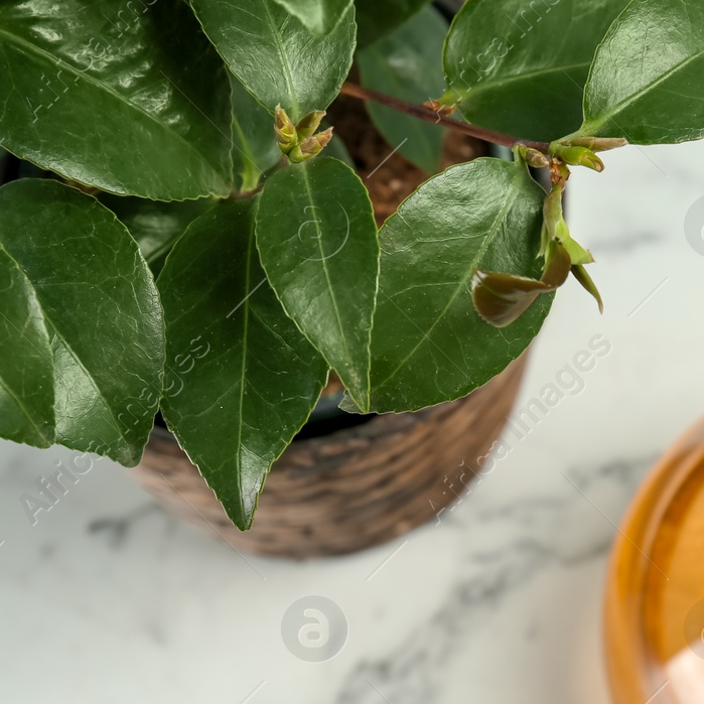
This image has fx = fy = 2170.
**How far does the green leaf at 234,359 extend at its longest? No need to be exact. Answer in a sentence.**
The maximum extent of the green leaf at 234,359 is roughly 61 millimetres.

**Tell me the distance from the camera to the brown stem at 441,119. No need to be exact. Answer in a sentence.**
From the viewpoint of this photo, the brown stem at 441,119 is 420 millimetres away.

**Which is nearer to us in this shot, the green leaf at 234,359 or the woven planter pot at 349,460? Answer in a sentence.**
Of the green leaf at 234,359 and the woven planter pot at 349,460, the one in front from the camera's view is the green leaf.

